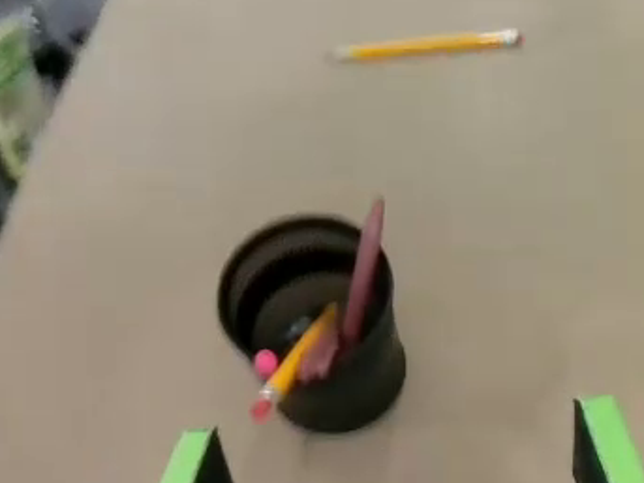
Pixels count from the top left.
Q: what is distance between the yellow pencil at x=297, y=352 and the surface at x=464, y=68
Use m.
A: 0.309 meters.
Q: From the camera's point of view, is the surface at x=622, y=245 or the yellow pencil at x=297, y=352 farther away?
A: The surface at x=622, y=245.
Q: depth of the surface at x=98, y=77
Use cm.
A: 57.3 centimeters.
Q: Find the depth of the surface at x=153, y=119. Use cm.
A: 53.2 centimeters.
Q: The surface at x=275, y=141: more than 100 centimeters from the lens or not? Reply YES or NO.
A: NO.
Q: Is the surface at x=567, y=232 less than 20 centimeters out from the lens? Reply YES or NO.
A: NO.
